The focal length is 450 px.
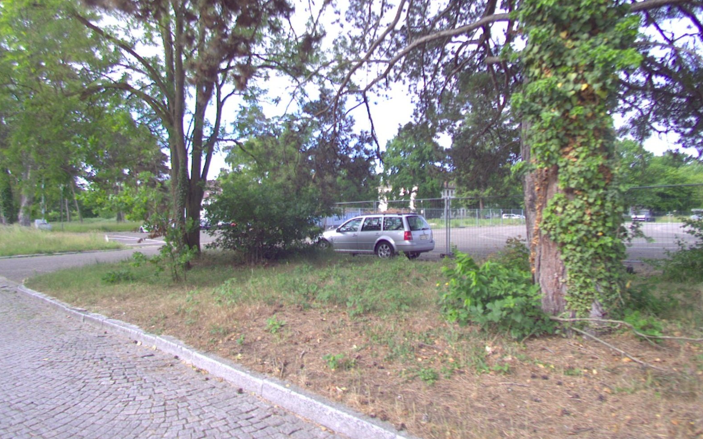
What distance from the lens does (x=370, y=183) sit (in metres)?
13.2

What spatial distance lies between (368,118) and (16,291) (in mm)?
8841

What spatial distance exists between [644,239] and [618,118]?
1.10 m

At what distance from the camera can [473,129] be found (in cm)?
1461

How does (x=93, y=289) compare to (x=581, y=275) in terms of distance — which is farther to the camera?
(x=93, y=289)

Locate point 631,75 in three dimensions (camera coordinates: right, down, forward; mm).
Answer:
(2268, -1137, 3704)

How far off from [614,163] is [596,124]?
374mm

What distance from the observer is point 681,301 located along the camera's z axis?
15.1 feet

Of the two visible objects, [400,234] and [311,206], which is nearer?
[311,206]

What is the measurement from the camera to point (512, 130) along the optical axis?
1295 cm

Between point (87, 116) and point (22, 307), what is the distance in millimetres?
5511

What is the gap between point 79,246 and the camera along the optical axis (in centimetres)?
2106

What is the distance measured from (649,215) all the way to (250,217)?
867 cm

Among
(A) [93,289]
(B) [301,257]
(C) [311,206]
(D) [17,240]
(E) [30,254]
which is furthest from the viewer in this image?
(D) [17,240]

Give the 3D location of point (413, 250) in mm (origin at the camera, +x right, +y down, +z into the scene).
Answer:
(1811, 880, 13166)

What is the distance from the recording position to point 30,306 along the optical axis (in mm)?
8245

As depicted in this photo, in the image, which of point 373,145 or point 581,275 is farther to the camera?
point 373,145

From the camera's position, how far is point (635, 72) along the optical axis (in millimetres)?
3581

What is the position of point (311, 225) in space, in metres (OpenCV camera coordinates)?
(-1.18, 0.15, 12.89)

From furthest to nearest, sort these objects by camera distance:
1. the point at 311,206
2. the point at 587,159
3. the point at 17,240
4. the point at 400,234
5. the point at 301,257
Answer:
the point at 17,240, the point at 400,234, the point at 301,257, the point at 311,206, the point at 587,159

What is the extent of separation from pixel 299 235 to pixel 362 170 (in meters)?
2.51

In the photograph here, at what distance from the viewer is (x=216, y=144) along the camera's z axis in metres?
13.6

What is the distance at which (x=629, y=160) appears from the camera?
401cm
